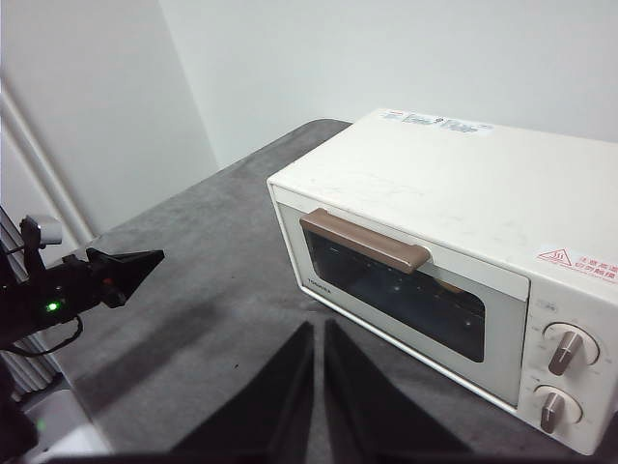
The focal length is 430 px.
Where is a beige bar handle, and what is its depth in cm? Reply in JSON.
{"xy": [404, 256], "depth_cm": 36.5}
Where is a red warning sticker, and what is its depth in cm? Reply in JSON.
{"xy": [582, 263], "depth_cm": 29.9}
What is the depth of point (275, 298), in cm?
62.9
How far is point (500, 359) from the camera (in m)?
0.378
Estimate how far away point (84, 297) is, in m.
0.476
